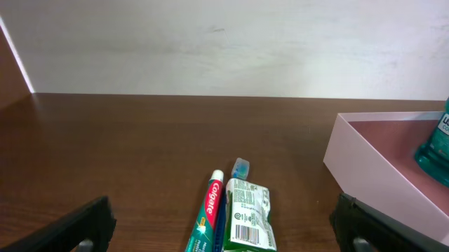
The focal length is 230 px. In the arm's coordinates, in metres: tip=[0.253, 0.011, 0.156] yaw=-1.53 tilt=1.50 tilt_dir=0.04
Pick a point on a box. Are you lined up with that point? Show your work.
Box: at (376, 140)
Going straight down, the gripper lands: below the picture
Offset right in the picture ~ 0.247 m
Offset up in the picture ~ 0.243 m
Picture right, in the arm's axes = (cos(yaw), sin(yaw)) = (cos(-1.53), sin(-1.53)) = (0.041, -0.999)
Picture up, in the arm's axes = (-sin(yaw), cos(yaw)) = (0.999, 0.041)
Move = offset right * picture right + offset up * picture up = 0.247 * (0.041, -0.999) + 0.243 * (0.999, 0.041) = (0.253, -0.237) m
Goal = tip + move = (0.253, 0.011) + (0.253, -0.237) = (0.506, -0.226) m
Distance to move = sqrt(0.253**2 + (-0.237)**2) = 0.347 m
Lined up (within 0.02 m)? 0.347 >= 0.02, so no
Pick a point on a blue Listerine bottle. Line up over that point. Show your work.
Blue Listerine bottle: at (432, 153)
Going straight down, the gripper lands: below the picture
Offset right in the picture ~ 0.322 m
Offset up in the picture ~ 0.217 m
Picture right, in the arm's axes = (cos(yaw), sin(yaw)) = (cos(-1.53), sin(-1.53)) = (0.041, -0.999)
Picture up, in the arm's axes = (-sin(yaw), cos(yaw)) = (0.999, 0.041)
Move = offset right * picture right + offset up * picture up = 0.322 * (0.041, -0.999) + 0.217 * (0.999, 0.041) = (0.230, -0.313) m
Goal = tip + move = (0.253, 0.011) + (0.230, -0.313) = (0.483, -0.302) m
Distance to move = sqrt(0.230**2 + (-0.313)**2) = 0.388 m
Lined up to begin with (within 0.02 m)? 0.388 >= 0.02, so no
